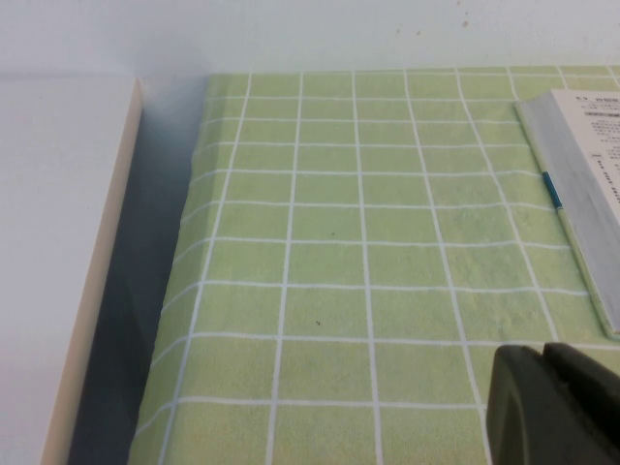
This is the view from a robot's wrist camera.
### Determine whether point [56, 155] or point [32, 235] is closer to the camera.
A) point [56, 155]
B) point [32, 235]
B

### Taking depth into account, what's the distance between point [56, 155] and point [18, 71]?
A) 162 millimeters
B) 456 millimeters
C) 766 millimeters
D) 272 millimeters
A

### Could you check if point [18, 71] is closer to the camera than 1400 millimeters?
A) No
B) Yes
B

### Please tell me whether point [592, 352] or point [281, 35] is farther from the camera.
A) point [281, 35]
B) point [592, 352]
A

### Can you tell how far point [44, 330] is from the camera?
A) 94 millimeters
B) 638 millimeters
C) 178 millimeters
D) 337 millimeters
D

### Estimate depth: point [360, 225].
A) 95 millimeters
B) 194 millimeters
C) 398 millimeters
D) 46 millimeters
C

